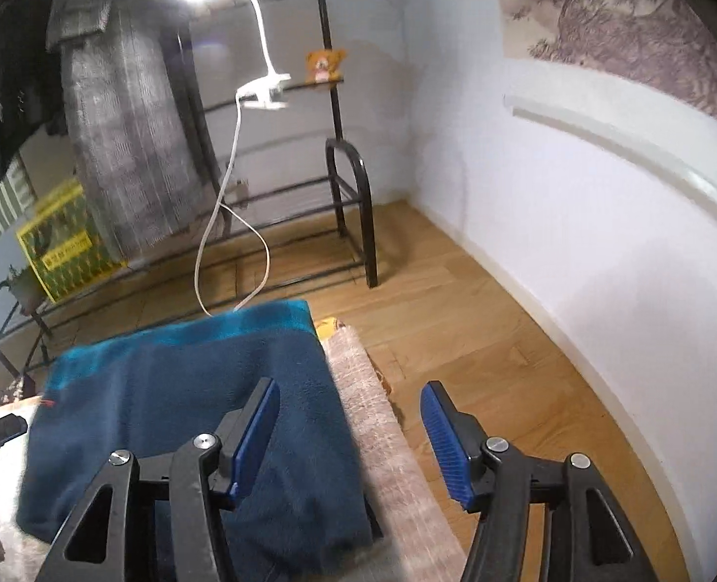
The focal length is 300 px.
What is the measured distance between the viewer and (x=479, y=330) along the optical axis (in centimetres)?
71.0

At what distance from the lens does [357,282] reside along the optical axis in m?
0.882

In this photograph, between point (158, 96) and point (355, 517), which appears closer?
point (355, 517)

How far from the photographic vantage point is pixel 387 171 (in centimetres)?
120.5

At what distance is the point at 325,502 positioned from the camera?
11.7 centimetres

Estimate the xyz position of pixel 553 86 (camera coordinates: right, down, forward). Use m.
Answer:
(0.397, -0.414, 0.408)

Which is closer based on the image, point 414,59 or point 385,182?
point 414,59

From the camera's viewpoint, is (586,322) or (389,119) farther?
(389,119)

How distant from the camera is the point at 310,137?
104.0 cm

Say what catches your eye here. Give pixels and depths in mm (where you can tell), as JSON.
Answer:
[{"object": "yellow-green box", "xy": [64, 247]}, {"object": "fleece", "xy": [187, 405], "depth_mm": 162}, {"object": "black metal clothes rack", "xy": [344, 198]}, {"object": "white clip lamp cable", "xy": [267, 249]}, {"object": "white wall", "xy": [591, 218], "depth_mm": 462}, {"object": "wooden floor", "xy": [492, 336], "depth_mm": 693}]

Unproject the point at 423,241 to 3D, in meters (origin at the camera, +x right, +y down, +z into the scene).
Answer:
(0.224, -0.172, 1.016)

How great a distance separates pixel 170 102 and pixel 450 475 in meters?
0.741

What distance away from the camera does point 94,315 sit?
82.7 cm

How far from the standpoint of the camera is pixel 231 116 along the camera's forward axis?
0.899m

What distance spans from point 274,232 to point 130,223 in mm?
665

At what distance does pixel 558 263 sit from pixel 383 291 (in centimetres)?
47.5

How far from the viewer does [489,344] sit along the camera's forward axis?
0.673m

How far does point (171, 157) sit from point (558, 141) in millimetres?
810
